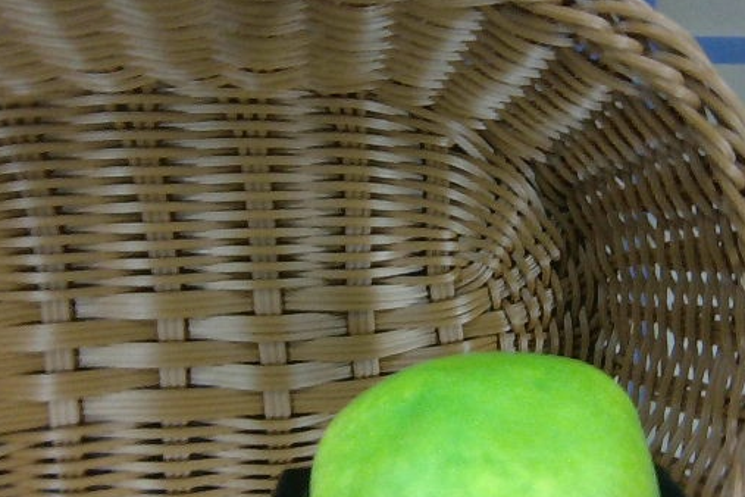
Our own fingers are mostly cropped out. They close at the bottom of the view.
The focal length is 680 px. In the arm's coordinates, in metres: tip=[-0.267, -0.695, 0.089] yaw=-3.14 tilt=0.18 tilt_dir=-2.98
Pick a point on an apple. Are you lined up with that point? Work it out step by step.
Apple: at (484, 477)
Going straight down, the gripper lands at: (470, 496)
Offset right in the image ~ -0.002 m
Offset up in the image ~ 0.014 m
Image right, in the arm's axes = (cos(yaw), sin(yaw)) = (cos(-3.14), sin(-3.14)) = (-1.000, -0.002)
Image up, in the arm's axes = (-sin(yaw), cos(yaw)) = (0.002, -1.000)
Move = offset right * image right + offset up * image up = -0.002 * (-1.000, -0.002) + 0.014 * (0.002, -1.000) = (0.002, -0.014) m
New position = tip + move = (-0.267, -0.695) + (0.002, -0.014) = (-0.265, -0.709) m
Distance to move = sqrt(0.002**2 + (-0.014)**2) = 0.014 m
Lined up (within 0.02 m)? 0.014 < 0.02, so yes
